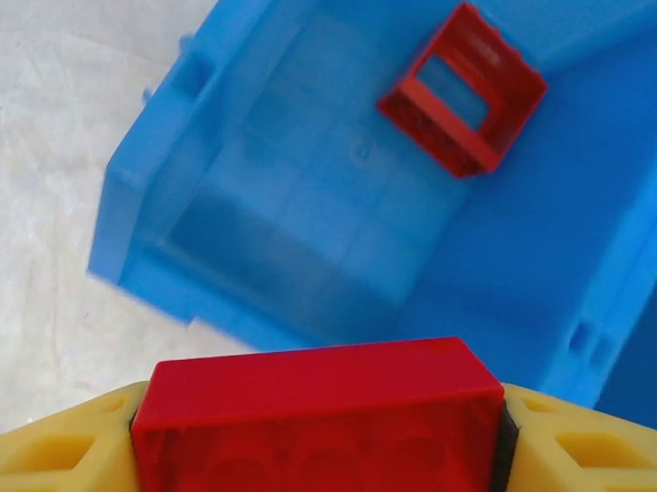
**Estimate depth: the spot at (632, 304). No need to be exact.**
around 6 inches

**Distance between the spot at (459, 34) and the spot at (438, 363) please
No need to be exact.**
around 8 inches

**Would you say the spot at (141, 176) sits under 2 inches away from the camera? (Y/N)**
N

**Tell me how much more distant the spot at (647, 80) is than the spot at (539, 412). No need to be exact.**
around 4 inches

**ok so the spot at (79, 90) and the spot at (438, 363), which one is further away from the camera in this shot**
the spot at (79, 90)

